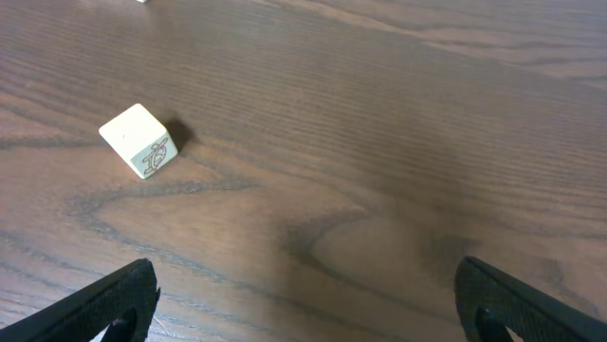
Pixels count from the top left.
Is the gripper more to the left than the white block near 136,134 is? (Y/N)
N
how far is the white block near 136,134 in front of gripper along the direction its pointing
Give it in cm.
Around 10.5 cm
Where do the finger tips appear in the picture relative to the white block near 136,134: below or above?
Below
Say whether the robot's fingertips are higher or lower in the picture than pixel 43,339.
Higher
